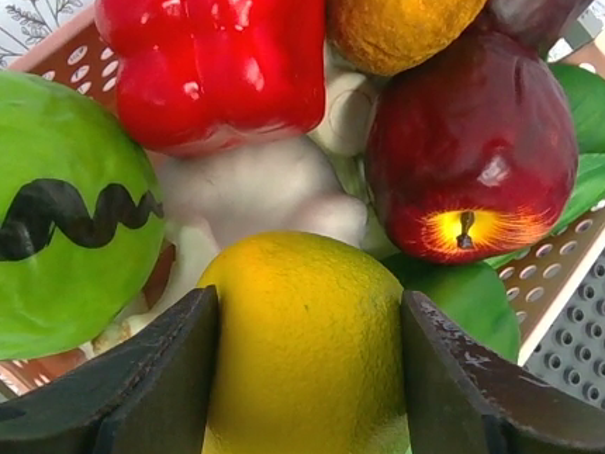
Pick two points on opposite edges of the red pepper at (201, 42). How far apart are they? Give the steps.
True span ≈ 6.2 cm
Edges: (114, 51), (324, 31)
Span in pixels = √((324 − 114)² + (51 − 31)²) = 211 px
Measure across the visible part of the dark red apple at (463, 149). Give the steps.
True span ≈ 7.0 cm
Edges: (368, 180), (570, 116)
Span in pixels = √((570 − 368)² + (180 − 116)²) = 212 px
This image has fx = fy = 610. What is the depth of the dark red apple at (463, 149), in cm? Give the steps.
Distance = focal length × true span ÷ span in pixels = 610 × 7.0 ÷ 212 = 20.1 cm
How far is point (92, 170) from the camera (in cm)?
15.0
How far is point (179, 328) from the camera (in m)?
0.11
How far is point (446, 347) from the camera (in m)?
0.10
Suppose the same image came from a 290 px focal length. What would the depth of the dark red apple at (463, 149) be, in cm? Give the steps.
Distance = focal length × true span ÷ span in pixels = 290 × 7.0 ÷ 212 = 9.6 cm
